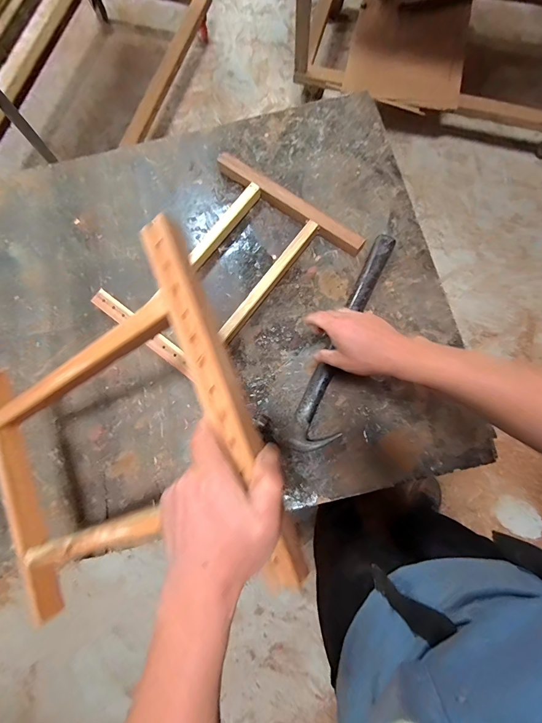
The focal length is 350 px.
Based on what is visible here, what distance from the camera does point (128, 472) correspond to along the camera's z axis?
58.1 cm

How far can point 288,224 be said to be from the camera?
0.665 m

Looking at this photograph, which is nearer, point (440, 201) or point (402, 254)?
point (402, 254)

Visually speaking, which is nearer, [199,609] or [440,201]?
[199,609]

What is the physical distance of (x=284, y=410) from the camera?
23.25 inches

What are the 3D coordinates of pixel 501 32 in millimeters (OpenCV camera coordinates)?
(1022, -1457, 1546)

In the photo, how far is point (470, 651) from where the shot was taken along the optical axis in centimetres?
27.7

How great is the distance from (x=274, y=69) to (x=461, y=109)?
0.834 meters

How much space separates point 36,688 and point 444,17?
9.411 ft

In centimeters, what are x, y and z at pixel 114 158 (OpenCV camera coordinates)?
(-31.8, -41.1, 70.9)

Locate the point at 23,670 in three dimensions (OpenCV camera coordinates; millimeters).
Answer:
(-784, 979, 1106)

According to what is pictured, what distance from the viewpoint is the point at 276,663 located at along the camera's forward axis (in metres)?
1.110

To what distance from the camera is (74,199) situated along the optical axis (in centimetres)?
69.3

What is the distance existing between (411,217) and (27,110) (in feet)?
5.734

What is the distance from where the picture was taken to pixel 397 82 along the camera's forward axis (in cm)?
129.7

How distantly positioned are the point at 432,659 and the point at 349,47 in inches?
74.57

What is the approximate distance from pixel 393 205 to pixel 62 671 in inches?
64.73

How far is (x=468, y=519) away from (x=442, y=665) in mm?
1071

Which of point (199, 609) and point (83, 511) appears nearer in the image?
point (199, 609)

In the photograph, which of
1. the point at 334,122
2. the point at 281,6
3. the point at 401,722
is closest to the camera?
the point at 401,722

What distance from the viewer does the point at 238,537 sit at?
244mm

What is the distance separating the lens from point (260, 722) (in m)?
1.093

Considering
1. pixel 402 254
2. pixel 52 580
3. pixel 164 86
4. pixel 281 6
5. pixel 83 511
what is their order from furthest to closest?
pixel 281 6 → pixel 164 86 → pixel 402 254 → pixel 83 511 → pixel 52 580
